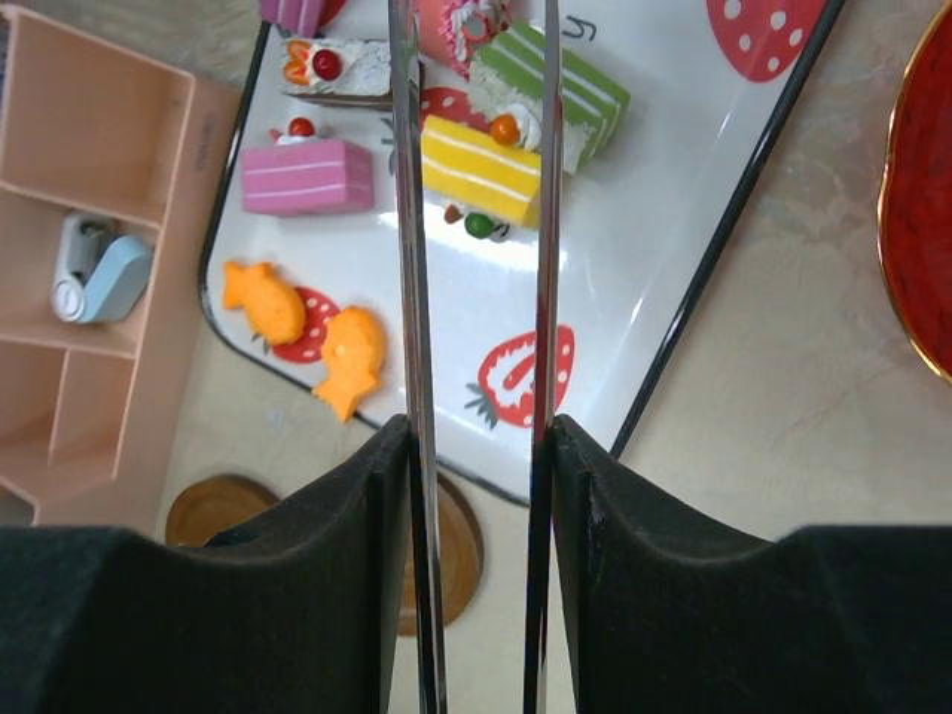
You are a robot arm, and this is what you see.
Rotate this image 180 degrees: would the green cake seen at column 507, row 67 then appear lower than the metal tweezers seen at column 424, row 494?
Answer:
yes
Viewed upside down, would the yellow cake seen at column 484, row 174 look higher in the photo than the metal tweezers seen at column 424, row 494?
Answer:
no
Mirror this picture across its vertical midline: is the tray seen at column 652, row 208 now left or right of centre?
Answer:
left
